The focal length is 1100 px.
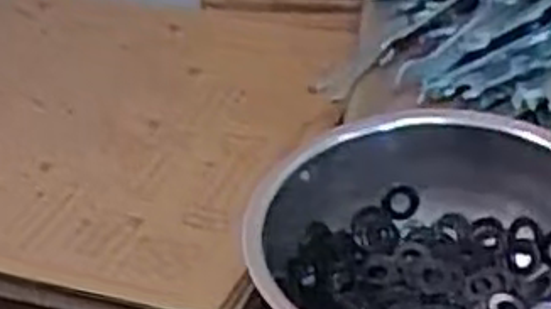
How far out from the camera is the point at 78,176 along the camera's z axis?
0.71 metres

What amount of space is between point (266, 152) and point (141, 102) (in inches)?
4.66

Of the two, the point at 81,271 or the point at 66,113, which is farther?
the point at 66,113

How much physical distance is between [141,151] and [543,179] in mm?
304

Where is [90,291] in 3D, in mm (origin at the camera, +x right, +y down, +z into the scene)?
(-104, 77, 617)

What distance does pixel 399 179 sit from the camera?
56.3 centimetres

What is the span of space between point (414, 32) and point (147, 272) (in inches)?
8.79

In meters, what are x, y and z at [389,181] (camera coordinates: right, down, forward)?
(0.059, 0.014, 0.562)

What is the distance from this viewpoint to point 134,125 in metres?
0.76

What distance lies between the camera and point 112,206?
2.256ft

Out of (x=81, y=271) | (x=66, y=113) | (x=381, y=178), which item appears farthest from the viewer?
(x=66, y=113)

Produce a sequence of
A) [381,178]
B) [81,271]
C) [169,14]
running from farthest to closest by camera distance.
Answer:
[169,14] > [81,271] > [381,178]

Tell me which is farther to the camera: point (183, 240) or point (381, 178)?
point (183, 240)

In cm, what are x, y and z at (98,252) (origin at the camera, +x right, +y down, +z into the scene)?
(-10.4, 5.8, 64.8)

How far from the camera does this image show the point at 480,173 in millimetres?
552

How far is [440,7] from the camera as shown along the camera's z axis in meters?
0.69

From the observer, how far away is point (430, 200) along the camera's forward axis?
0.56m

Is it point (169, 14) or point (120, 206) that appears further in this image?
point (169, 14)

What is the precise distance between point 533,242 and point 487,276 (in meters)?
0.03

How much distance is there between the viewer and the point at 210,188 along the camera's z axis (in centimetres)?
69.4

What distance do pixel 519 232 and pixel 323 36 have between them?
330mm

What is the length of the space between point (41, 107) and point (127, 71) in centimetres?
6.9

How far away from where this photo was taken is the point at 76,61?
2.678 ft
